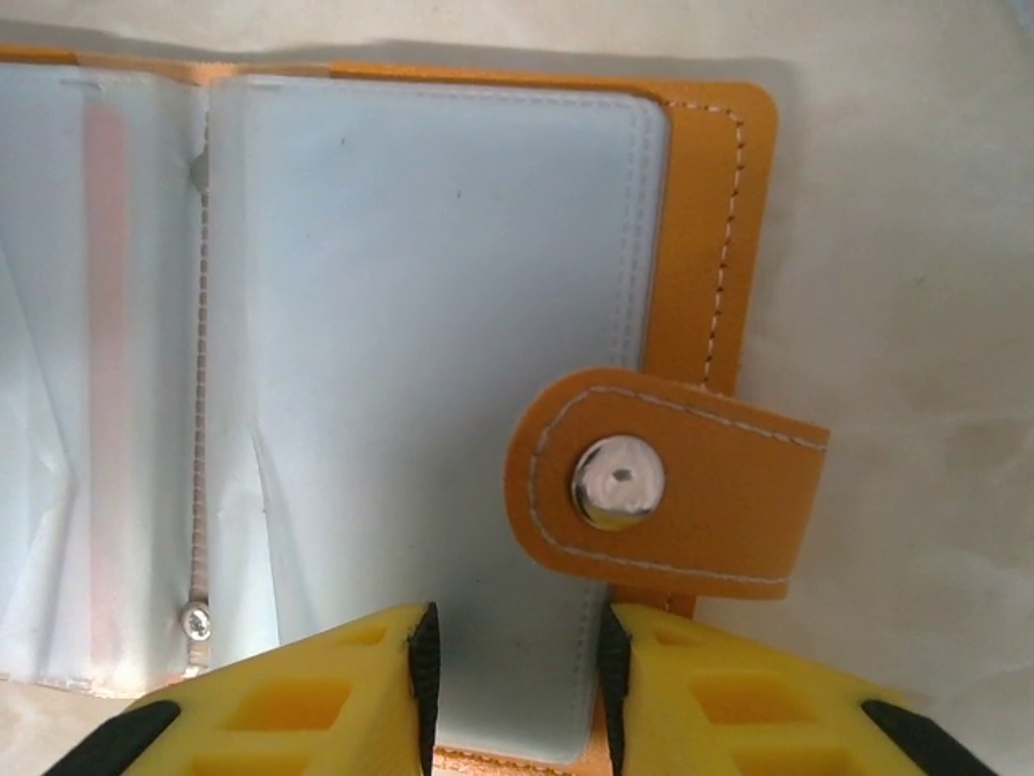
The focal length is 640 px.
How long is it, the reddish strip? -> 8.6 cm
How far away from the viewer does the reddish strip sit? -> 9.3 cm
